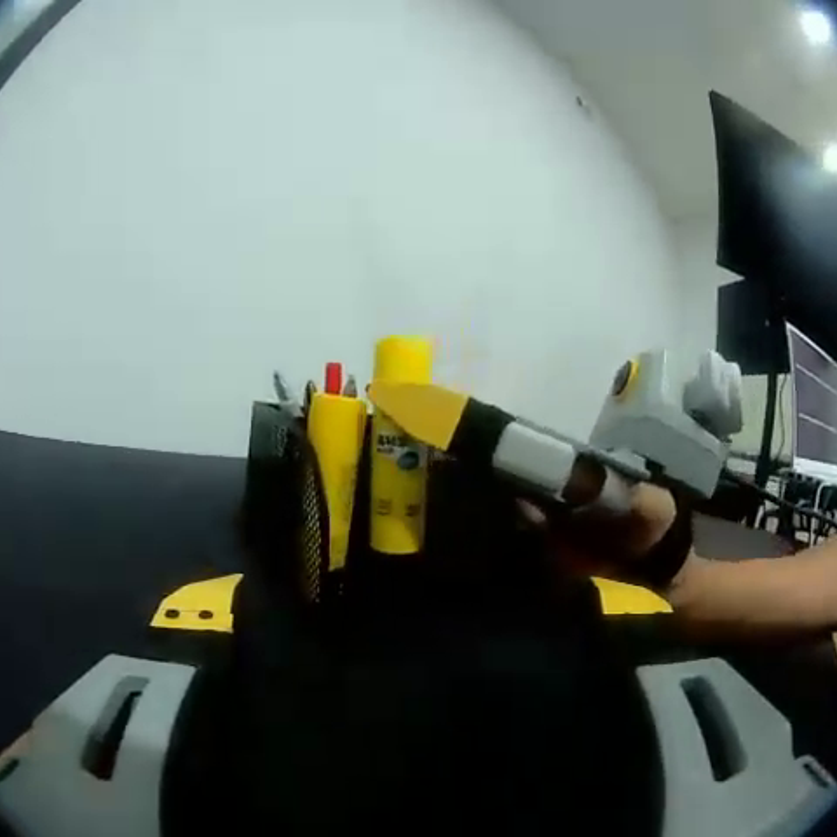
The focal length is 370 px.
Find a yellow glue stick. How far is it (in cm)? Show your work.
Pixel: (337, 471)
Edge pixels: (336, 394), (336, 569)
Apparent size = 569 - 394 = 175 px
True size ≈ 8.8 cm
Depth = focal length × true size / apparent size = 370 × 8.8 / 175 = 18.6 cm
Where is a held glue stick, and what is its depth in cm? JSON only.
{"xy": [401, 445], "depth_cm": 18.3}
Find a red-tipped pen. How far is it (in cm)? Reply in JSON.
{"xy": [333, 379], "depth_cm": 19.7}
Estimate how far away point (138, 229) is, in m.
0.363
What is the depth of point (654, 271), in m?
1.480
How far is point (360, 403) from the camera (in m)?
0.187
